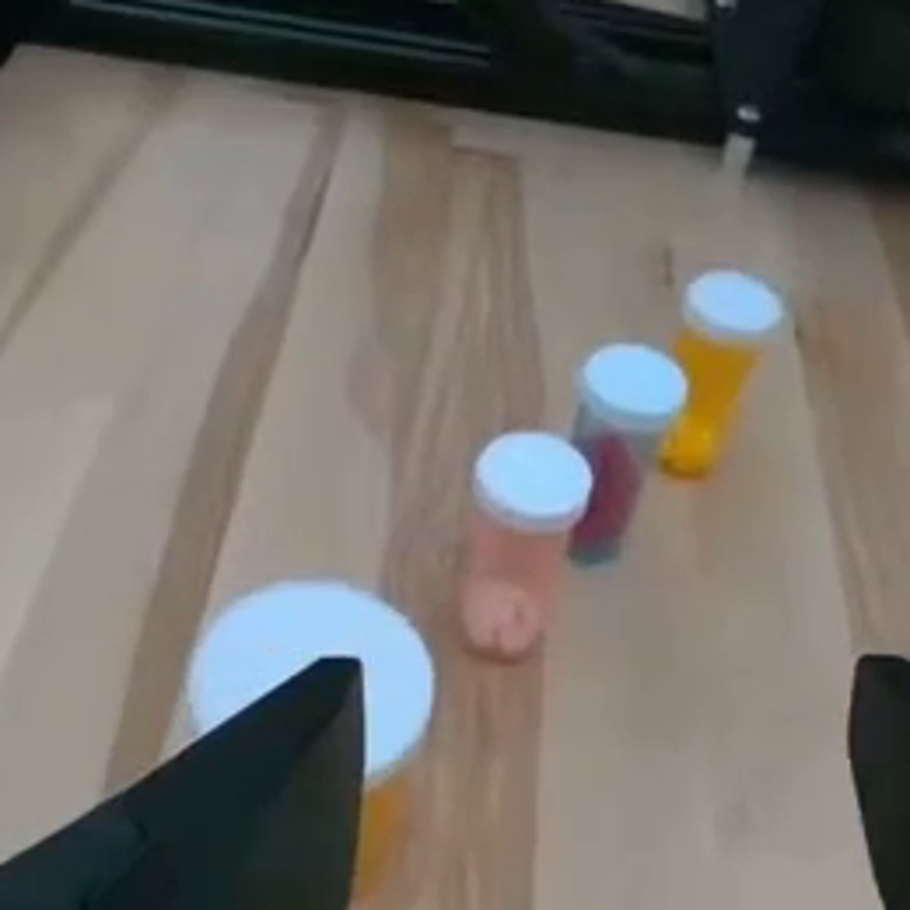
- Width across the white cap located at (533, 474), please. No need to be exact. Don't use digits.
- three centimetres
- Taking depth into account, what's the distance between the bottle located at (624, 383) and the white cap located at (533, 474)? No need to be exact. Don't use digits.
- four centimetres
